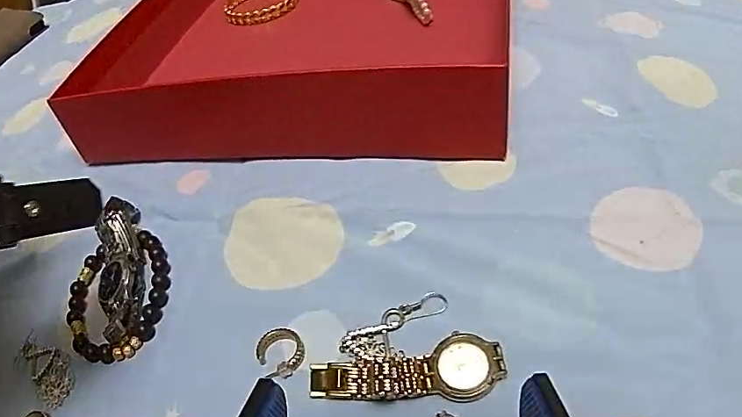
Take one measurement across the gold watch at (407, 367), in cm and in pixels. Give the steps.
Actual size ≈ 6.6 cm
Edges: (311, 367), (506, 367)
Size in the image = 506 − 311 = 195 px
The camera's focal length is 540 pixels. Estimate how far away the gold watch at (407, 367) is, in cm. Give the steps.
Distance from the camera = focal length × actual size ÷ size in the image = 540 × 6.6 ÷ 195 = 18.3 cm
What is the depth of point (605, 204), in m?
0.212
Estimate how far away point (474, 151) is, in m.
0.231
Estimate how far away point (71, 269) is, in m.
0.228
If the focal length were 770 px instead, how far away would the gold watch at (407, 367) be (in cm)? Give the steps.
Distance from the camera = focal length × actual size ÷ size in the image = 770 × 6.6 ÷ 195 = 26.1 cm
